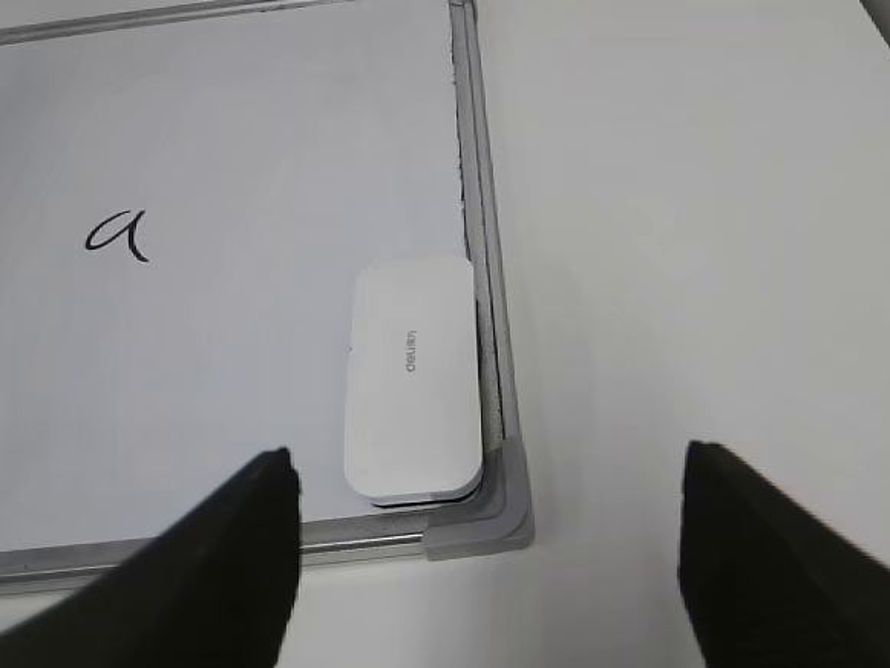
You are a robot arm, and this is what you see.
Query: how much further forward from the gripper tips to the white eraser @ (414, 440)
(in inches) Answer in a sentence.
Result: The along-axis distance from the fingertips to the white eraser @ (414, 440) works out to 6.9 inches.
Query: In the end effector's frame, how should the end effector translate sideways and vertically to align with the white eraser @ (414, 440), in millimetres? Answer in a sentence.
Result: The alignment correction needed for the white eraser @ (414, 440) in the tool frame is 28 millimetres left and 99 millimetres down.
